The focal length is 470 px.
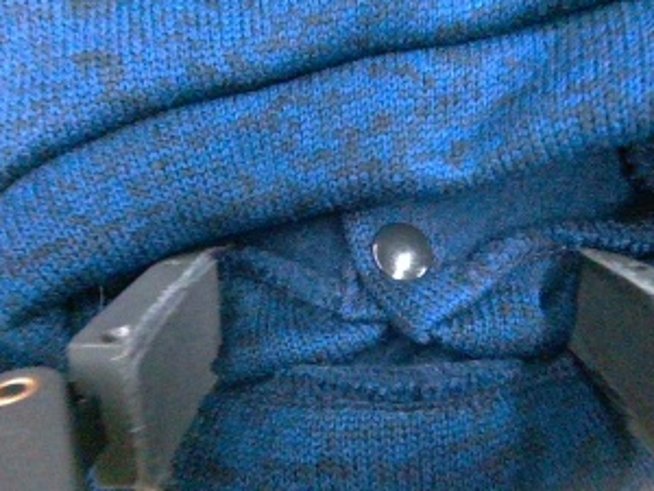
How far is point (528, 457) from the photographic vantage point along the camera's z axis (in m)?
0.086

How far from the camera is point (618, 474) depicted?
0.283ft

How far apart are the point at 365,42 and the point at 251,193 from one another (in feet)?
0.122

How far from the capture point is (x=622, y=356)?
0.078 metres

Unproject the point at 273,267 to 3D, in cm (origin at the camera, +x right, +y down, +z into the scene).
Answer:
(-1.0, 0.4, 9.3)

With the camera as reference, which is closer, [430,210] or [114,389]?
[114,389]

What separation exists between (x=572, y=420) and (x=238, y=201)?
0.243ft

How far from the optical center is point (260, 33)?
0.092 m

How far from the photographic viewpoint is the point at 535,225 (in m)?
0.092

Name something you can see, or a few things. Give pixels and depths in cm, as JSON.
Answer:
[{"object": "dark snap button", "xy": [404, 252], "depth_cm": 9.2}]

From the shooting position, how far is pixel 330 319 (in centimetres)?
9.2

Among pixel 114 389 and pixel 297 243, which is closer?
pixel 114 389

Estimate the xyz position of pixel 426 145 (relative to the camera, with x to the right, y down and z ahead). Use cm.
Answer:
(1.6, -1.7, 7.7)

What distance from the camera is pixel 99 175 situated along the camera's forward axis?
0.081 meters

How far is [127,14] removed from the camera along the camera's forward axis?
95 millimetres

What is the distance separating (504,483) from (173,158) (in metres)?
0.084

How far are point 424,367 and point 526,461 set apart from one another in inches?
1.01
